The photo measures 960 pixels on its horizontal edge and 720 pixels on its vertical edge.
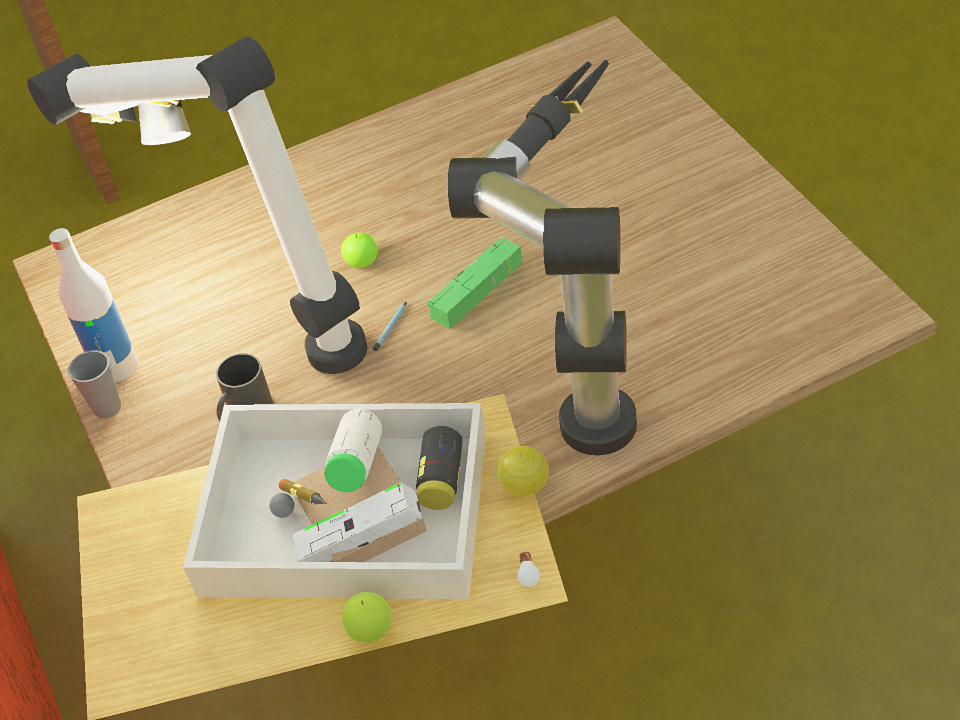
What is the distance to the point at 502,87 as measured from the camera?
291.4 cm

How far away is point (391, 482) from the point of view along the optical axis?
225.3 cm

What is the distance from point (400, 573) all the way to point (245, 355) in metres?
0.490

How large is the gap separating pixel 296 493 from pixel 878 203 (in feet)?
5.888

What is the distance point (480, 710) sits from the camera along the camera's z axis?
271.1 cm

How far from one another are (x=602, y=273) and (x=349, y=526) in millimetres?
513

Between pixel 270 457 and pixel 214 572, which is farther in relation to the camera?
pixel 270 457

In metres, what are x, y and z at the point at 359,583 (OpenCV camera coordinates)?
(-0.170, 0.315, 2.138)

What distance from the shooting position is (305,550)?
2174mm

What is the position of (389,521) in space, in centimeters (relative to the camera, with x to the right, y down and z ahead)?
(-12.7, 22.7, 213.6)

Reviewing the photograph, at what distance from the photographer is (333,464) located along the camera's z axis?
2.173 meters

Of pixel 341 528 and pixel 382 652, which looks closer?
pixel 341 528

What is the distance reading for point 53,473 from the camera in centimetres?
319.5

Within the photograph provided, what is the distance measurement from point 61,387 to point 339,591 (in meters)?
1.430

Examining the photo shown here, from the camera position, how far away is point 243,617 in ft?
7.111

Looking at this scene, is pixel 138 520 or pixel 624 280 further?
pixel 624 280

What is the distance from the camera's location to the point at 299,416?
233.1cm
